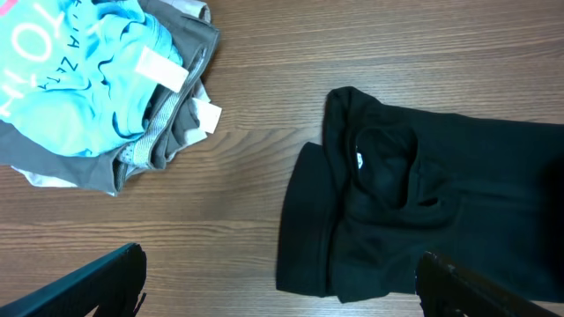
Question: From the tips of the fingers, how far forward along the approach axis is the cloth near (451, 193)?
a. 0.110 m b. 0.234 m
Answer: b. 0.234 m

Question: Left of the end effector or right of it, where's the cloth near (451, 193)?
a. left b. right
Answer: b. right

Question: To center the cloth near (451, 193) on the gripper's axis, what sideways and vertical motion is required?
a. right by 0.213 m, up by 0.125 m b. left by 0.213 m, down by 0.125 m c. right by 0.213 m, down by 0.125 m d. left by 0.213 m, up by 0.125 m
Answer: c. right by 0.213 m, down by 0.125 m

